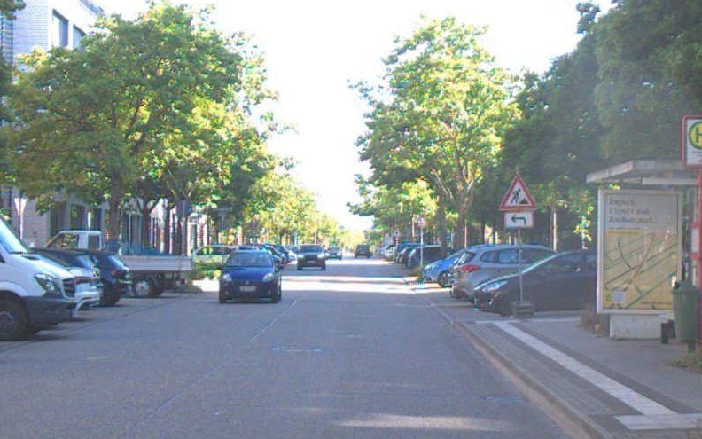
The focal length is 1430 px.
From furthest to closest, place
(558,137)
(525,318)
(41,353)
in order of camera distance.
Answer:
(558,137) → (525,318) → (41,353)

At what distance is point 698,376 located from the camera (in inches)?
617

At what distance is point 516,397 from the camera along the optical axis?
1581 centimetres

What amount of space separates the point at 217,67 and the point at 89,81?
199 inches

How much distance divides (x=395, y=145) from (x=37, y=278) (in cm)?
4869

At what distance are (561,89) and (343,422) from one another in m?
31.4

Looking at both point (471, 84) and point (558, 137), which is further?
point (471, 84)

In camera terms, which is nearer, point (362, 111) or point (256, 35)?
point (362, 111)

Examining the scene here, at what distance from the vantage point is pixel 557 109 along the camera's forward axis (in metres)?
45.6

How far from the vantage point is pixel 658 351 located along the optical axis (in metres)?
19.1

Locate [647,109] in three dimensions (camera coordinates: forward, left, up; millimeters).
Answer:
(35037, -7304, 2577)

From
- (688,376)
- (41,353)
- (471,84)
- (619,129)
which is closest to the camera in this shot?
(688,376)

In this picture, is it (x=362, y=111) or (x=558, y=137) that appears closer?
(x=558, y=137)

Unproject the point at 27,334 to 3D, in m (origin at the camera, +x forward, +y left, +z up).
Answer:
(25.44, 5.70, -1.94)

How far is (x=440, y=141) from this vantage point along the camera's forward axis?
72500mm

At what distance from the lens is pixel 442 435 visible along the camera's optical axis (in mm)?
12407

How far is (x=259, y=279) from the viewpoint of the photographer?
40746 mm

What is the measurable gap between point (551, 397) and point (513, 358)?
4.20m

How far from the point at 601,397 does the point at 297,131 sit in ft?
199

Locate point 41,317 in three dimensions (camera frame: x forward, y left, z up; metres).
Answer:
(24.61, 5.28, -1.61)

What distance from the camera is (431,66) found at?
70.2 metres

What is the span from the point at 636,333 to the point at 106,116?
116ft

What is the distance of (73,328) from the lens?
2756 cm
